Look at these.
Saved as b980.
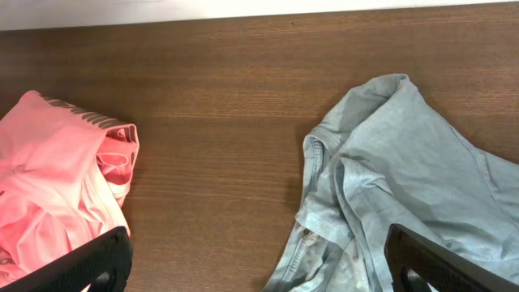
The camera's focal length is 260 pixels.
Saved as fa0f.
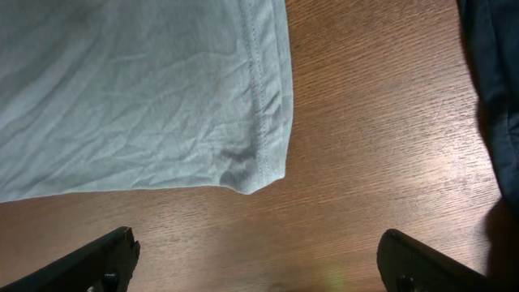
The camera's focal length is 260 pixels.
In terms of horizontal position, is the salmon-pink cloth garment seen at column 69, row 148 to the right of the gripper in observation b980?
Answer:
No.
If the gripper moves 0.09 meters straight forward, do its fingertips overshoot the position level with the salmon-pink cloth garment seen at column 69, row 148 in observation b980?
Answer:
No.
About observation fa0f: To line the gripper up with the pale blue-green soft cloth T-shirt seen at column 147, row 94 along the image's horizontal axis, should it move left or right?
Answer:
Left.
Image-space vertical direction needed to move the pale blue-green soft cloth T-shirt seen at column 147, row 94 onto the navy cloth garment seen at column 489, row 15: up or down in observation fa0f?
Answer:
Up.
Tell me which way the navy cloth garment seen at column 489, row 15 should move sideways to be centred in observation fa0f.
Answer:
Left.
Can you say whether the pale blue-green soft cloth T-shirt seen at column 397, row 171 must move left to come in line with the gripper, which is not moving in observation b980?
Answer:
Yes.
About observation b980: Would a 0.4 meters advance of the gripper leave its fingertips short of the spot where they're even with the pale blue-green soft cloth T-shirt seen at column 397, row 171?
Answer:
No.
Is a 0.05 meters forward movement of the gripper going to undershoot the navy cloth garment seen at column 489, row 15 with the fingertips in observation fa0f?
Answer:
Yes.
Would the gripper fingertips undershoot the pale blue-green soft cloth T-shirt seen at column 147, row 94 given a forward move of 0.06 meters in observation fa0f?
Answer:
Yes.
